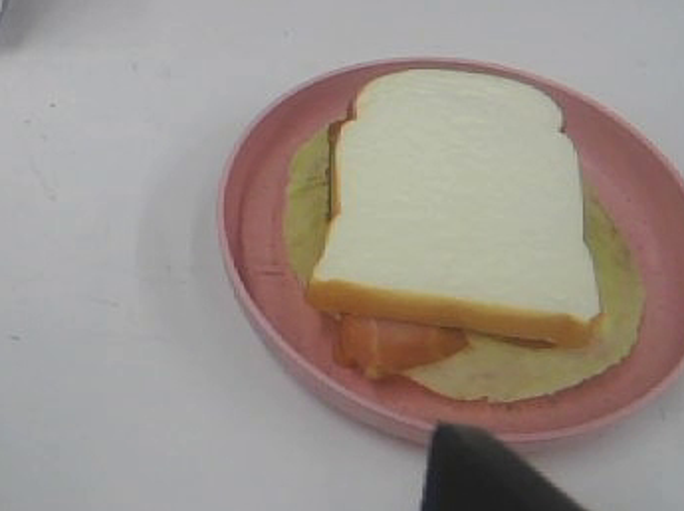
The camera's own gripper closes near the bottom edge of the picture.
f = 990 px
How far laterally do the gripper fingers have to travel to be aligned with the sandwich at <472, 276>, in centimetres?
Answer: right by 10.8cm
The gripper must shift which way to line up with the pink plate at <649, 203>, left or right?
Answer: right
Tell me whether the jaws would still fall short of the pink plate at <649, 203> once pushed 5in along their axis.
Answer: yes
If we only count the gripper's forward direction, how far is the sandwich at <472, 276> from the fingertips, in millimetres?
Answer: ~246mm
